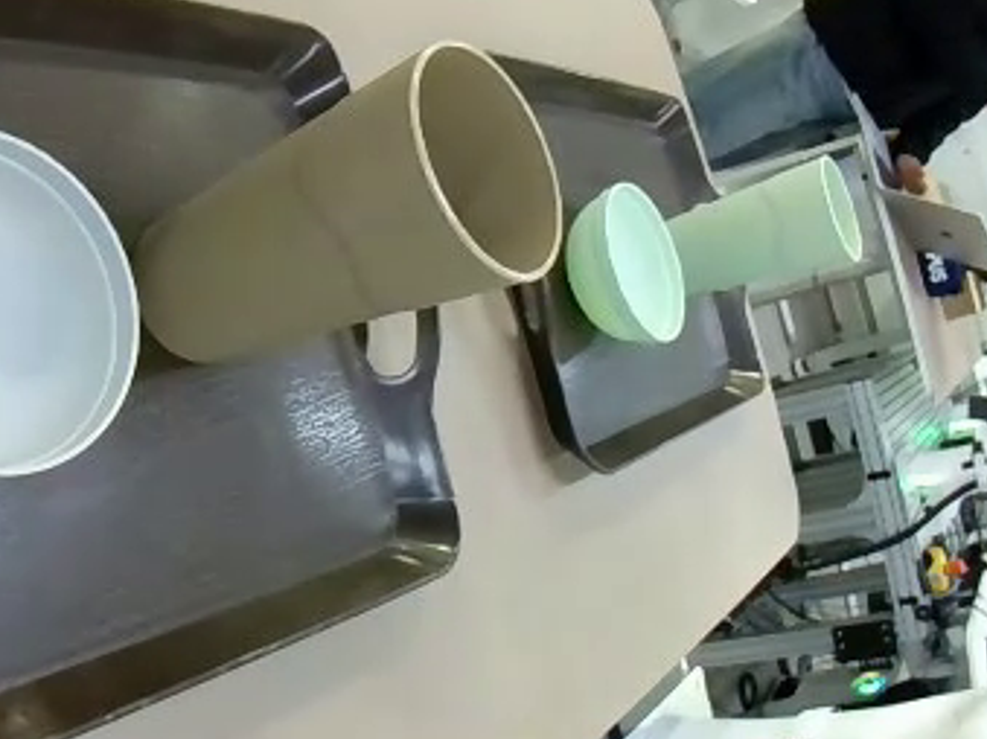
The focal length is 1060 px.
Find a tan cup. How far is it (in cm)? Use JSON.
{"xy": [406, 202], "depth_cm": 33.5}
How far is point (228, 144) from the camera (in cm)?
54.0
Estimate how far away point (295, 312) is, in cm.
39.8
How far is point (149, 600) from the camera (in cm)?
43.2
